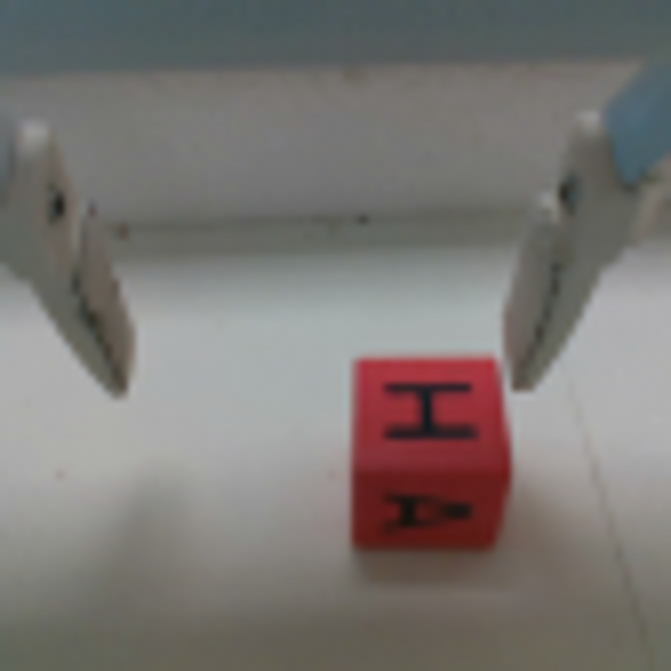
<question>Is the point at (371, 347) in front of the point at (267, 563), as seen from the camera?</question>
<answer>No.</answer>
<question>Judging from the image, how far is the point at (203, 539) from the point at (531, 483)?</question>
<answer>8.4 cm.</answer>
<question>I need the depth offset of the point at (331, 291) relative to the point at (99, 595), please.</question>
<answer>6.7 cm.</answer>
<question>quick check: the point at (203, 539) or the point at (147, 315) closer to cam?</question>
<answer>The point at (203, 539).</answer>
<question>Length of the straight line joining the point at (267, 563) and the point at (371, 347)?</question>
<answer>7.4 cm.</answer>
